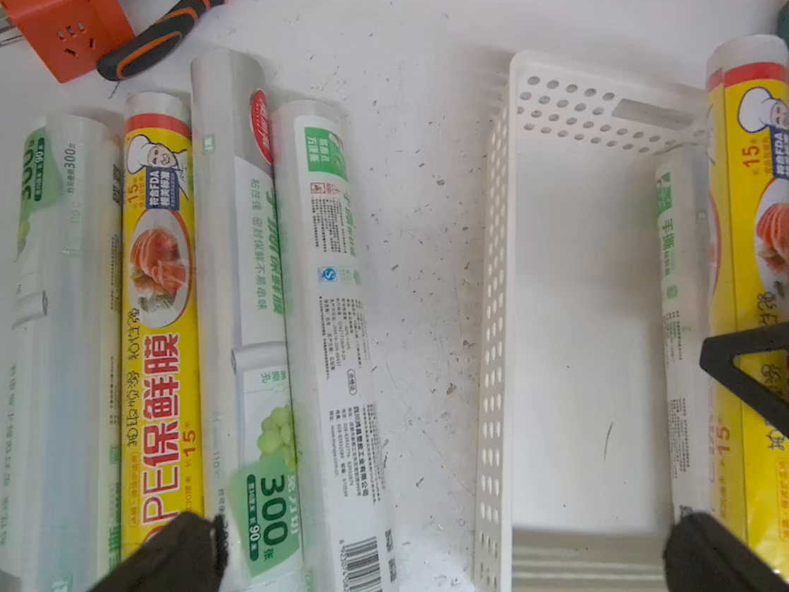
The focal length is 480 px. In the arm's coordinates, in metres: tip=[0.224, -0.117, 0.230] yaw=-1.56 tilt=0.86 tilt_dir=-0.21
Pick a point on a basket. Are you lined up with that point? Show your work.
Basket: at (571, 495)
Spot straight below the gripper: (362, 485)
Gap right in the picture ~ 0.147 m
Gap up in the picture ~ -0.010 m
Picture right, in the arm's axes = (cos(yaw), sin(yaw)) = (cos(-1.56), sin(-1.56)) = (0.011, -1.000)
Picture up, in the arm's axes = (-sin(yaw), cos(yaw)) = (1.000, 0.011)
Move = gap right * picture right + gap up * picture up = 0.147 * (0.011, -1.000) + (-0.010) * (1.000, 0.011) = (-0.008, -0.147) m
Target = tip + move = (0.224, -0.117) + (-0.008, -0.147) = (0.216, -0.264) m
Distance to move = sqrt((-0.008)**2 + (-0.147)**2) = 0.147 m
Lined up (within 0.02 m)? 0.147 >= 0.02, so no
